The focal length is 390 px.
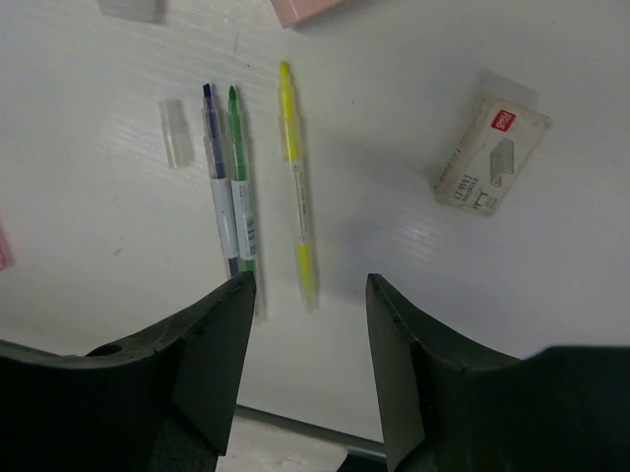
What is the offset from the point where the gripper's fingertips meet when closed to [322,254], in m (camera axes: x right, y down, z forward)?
(0.005, -0.007, 0.078)

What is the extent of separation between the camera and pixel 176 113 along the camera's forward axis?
7.43 inches

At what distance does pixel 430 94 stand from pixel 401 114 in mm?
16

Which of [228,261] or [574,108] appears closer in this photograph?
[574,108]

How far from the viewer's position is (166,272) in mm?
237

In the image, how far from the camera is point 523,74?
0.574ft

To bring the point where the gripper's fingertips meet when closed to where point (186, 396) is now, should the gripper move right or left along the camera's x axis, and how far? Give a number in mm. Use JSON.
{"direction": "left", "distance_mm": 22}

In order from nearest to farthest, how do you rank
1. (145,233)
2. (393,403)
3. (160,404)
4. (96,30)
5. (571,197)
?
1. (160,404)
2. (393,403)
3. (96,30)
4. (571,197)
5. (145,233)

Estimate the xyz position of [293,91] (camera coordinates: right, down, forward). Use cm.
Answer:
(-1.4, -6.7, 18.2)

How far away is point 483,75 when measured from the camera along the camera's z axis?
6.92 inches

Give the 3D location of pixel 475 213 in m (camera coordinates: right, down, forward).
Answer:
(0.077, -0.010, 0.195)

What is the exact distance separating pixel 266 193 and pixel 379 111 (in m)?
0.072

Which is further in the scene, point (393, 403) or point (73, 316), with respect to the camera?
point (73, 316)

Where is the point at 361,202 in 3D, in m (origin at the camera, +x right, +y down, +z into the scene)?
(0.021, -0.017, 0.209)

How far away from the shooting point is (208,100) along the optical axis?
0.183m

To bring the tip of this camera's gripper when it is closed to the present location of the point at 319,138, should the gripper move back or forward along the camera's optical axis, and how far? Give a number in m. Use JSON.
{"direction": "forward", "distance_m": 0.044}

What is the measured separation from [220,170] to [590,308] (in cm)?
23.8

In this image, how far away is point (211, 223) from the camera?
219 mm

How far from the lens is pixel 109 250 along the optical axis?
230mm

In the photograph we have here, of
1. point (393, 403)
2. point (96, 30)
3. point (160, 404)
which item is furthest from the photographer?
point (96, 30)

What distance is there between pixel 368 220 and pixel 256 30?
0.357 feet

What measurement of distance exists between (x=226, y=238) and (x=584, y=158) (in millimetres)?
193

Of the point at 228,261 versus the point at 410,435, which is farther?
the point at 228,261

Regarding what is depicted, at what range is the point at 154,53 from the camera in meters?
0.175

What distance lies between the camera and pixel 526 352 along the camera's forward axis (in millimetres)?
261

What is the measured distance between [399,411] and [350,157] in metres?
0.138

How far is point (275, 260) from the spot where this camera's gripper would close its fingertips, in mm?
84
